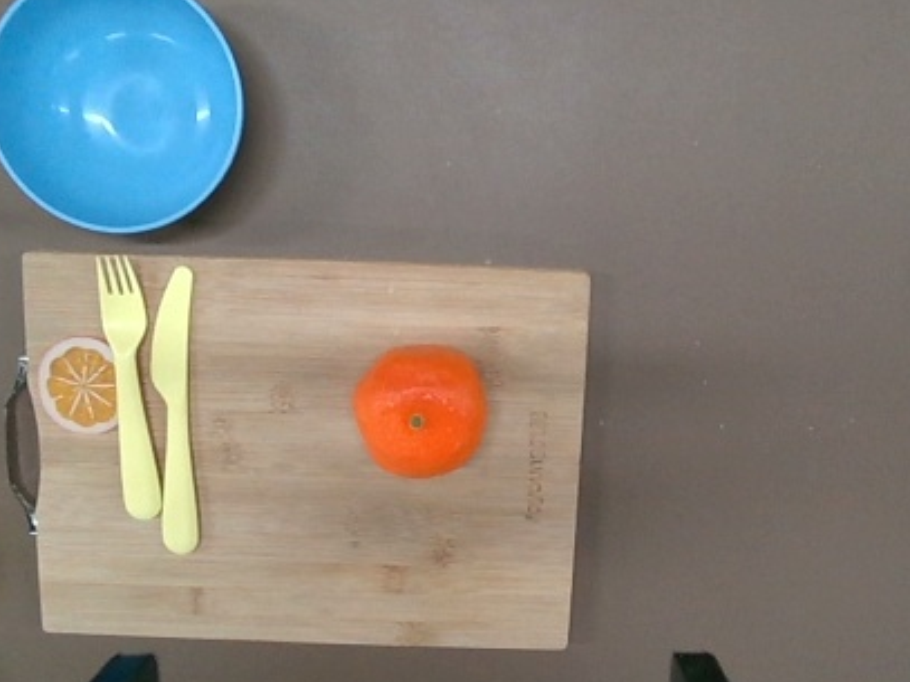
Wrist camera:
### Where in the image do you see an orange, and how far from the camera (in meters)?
416,410, 0.45 meters

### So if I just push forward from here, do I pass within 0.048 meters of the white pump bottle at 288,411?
This image doesn't seem to have a white pump bottle in it.

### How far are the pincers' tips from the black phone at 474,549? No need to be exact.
I don't see any black phone in this image.

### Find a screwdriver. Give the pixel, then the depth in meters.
I don't see the screwdriver anywhere in the frame.

